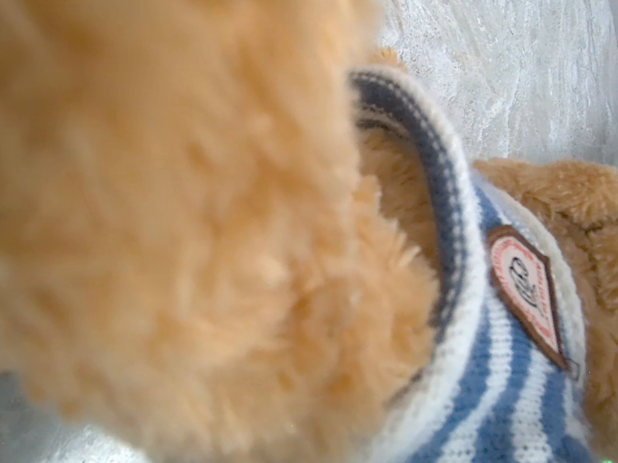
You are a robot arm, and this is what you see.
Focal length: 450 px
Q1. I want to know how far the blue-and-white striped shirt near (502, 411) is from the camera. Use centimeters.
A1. 9 cm

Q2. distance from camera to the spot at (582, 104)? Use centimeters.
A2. 43 cm

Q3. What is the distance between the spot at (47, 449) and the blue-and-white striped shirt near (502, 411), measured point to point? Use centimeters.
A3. 13 cm

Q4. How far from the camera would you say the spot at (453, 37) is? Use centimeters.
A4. 29 cm

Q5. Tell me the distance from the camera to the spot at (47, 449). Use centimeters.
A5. 13 cm

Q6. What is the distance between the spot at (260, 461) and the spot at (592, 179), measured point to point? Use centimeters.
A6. 12 cm

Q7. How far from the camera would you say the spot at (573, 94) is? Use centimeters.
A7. 41 cm

